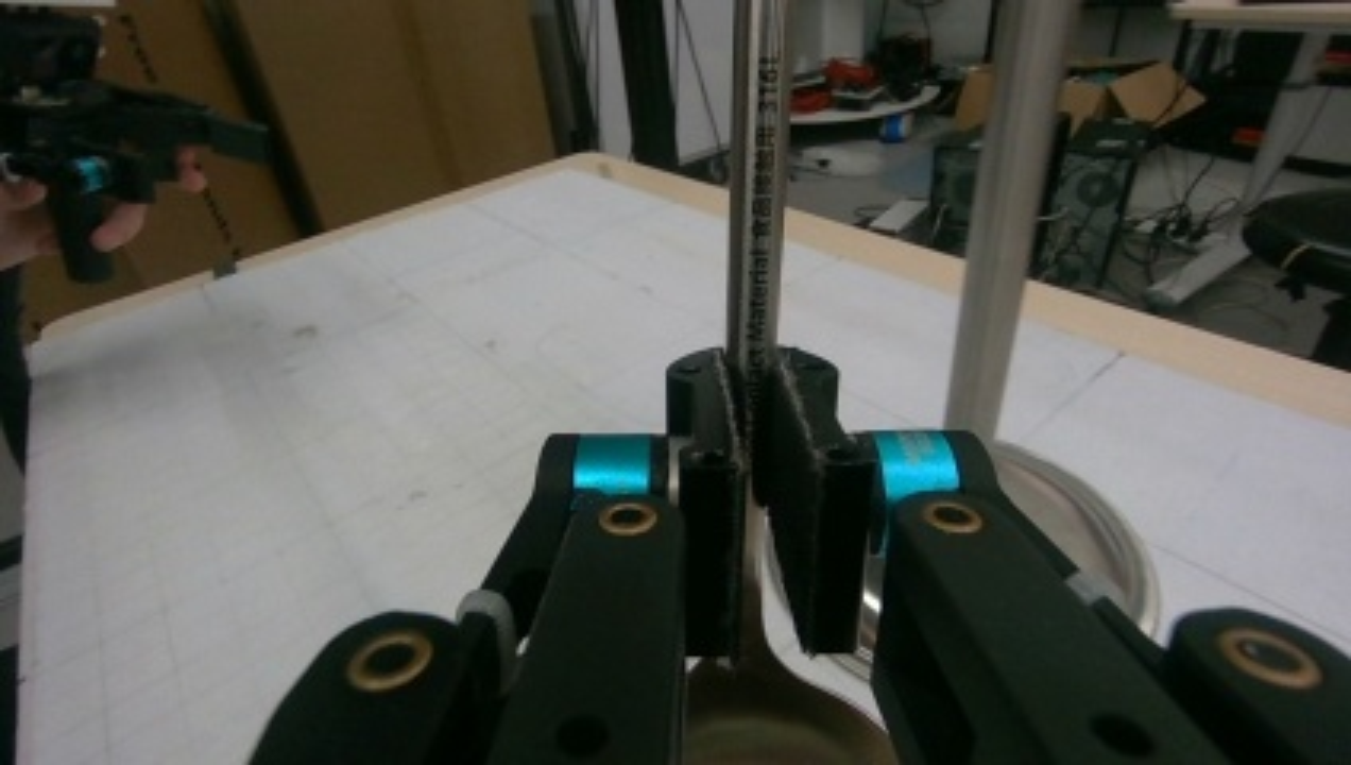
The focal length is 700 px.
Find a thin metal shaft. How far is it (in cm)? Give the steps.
Location: (1030, 43)
Edges: (971, 210), (1037, 222)
Size in pixels = √((1037 - 971)² + (222 - 210)²) = 67 px
True size ≈ 1.8 cm
Distance from the camera = focal length × true size / size in pixels = 700 × 1.8 / 67 = 18.8 cm
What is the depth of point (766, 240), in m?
0.095
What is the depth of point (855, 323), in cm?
43.8
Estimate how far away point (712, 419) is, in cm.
8.9
